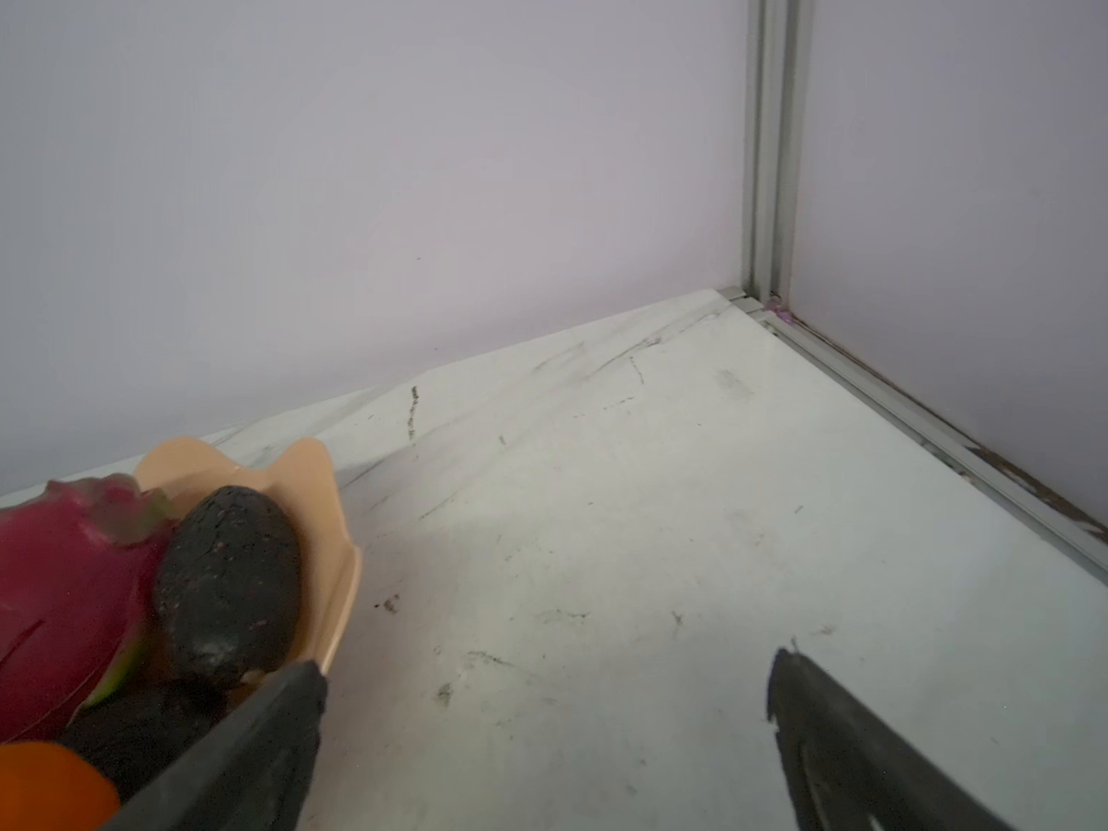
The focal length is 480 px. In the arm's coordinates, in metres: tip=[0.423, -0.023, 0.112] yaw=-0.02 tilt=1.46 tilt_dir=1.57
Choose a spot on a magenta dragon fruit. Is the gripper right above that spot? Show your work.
Magenta dragon fruit: pixel (18, 603)
Where the gripper would land: below the picture
Offset right in the picture ≈ -0.196 m
Offset up in the picture ≈ 0.056 m
Picture right, in the arm's axes = (cos(yaw), sin(yaw)) = (cos(-0.02), sin(-0.02)) = (1.000, -0.020)
Picture up, in the arm's axes = (-sin(yaw), cos(yaw)) = (0.020, 1.000)
Move = offset right × picture right + offset up × picture up = -0.196 × (1.000, -0.020) + 0.056 × (0.020, 1.000) = (-0.195, 0.060) m
Target = tip + move = (0.423, -0.023) + (-0.195, 0.060) = (0.228, 0.037) m
Length of the move = √((-0.195)² + 0.060²) = 0.204 m
Lined up (within 0.02 m)? 0.204 ≥ 0.02, so no
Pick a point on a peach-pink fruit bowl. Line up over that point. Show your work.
Peach-pink fruit bowl: pixel (317, 483)
Where the gripper would land: below the picture
Offset right in the picture ≈ -0.117 m
Offset up in the picture ≈ 0.124 m
Picture right, in the arm's axes = (cos(yaw), sin(yaw)) = (cos(-0.02), sin(-0.02)) = (1.000, -0.020)
Picture up, in the arm's axes = (-sin(yaw), cos(yaw)) = (0.020, 1.000)
Move = offset right × picture right + offset up × picture up = -0.117 × (1.000, -0.020) + 0.124 × (0.020, 1.000) = (-0.115, 0.126) m
Target = tip + move = (0.423, -0.023) + (-0.115, 0.126) = (0.308, 0.103) m
Length of the move = √((-0.115)² + 0.126²) = 0.171 m
Lined up to begin with (within 0.02 m)? 0.171 ≥ 0.02, so no
